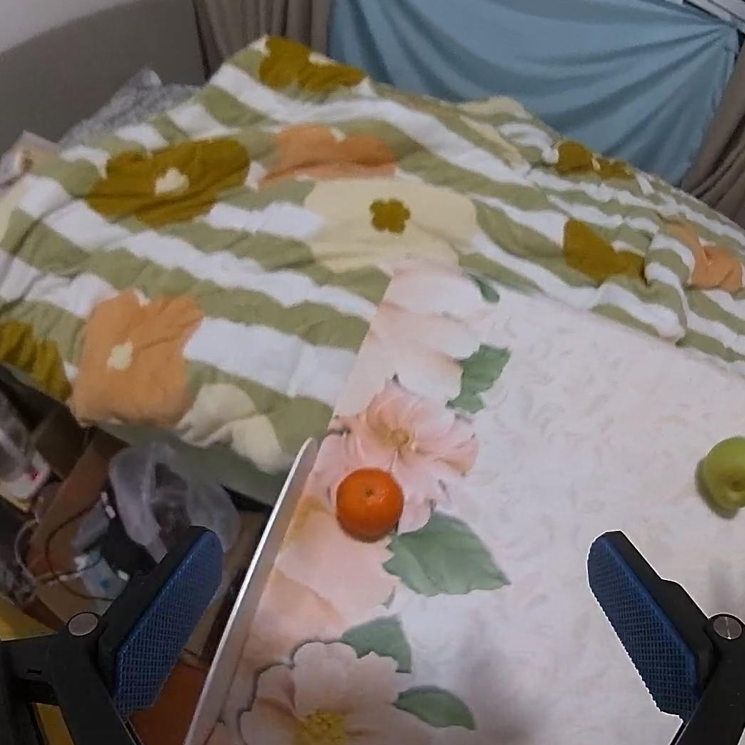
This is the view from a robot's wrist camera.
<question>Is the small orange mandarin small enough across to fit a 8.1cm opening? Reply YES or NO.</question>
<answer>YES.</answer>
<question>Which is at a greater distance from the camera, the striped flowered quilt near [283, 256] or the floral table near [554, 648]?</question>
<answer>striped flowered quilt</answer>
<question>Tell me the distance between the floral table and the striped flowered quilt. (in cm) Just the number.</question>
<answer>61.4</answer>
